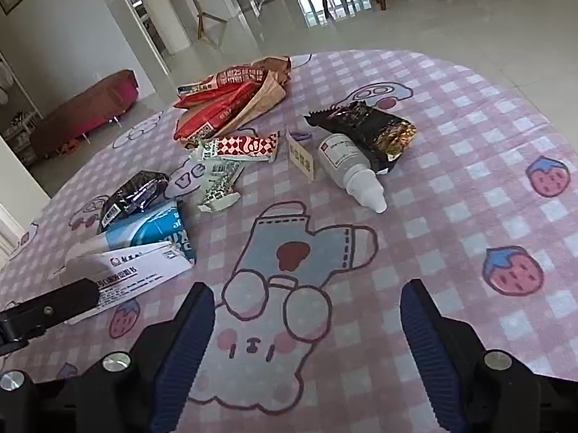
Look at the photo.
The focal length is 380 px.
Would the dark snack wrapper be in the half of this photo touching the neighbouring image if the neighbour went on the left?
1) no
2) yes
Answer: 1
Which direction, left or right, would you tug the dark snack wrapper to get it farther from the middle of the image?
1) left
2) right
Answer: 2
